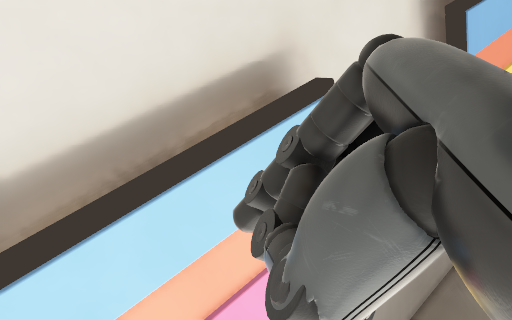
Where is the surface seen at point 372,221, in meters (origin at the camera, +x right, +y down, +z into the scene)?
(0.024, 0.013, 0.085)

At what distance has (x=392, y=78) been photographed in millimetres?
104

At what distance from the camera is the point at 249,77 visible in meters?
1.016

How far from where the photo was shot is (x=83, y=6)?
742 mm

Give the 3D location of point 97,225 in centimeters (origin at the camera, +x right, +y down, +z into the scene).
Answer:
(-26.5, 10.9, 67.6)

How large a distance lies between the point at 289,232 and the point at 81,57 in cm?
74.2

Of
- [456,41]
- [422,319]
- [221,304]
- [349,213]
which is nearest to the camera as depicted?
[349,213]

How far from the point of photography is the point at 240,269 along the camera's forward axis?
920 mm

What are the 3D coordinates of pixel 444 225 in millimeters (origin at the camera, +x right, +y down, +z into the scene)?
(34, 12, 72)

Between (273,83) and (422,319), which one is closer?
(273,83)

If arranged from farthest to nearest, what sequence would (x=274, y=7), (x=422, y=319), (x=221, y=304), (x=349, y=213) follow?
(x=422, y=319)
(x=274, y=7)
(x=221, y=304)
(x=349, y=213)

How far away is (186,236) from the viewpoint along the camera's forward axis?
2.590 feet

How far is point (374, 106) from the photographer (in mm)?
111

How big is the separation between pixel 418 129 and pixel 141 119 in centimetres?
81.9

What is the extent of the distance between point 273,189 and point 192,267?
717 mm

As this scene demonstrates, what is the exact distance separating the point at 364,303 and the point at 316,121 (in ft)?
0.222

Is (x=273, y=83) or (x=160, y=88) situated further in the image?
(x=273, y=83)

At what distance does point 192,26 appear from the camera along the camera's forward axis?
889 millimetres

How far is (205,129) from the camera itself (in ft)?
3.154

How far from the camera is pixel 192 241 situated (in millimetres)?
801

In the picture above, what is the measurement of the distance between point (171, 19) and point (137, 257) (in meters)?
0.490

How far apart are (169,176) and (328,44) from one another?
676mm

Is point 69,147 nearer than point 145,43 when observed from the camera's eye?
Yes
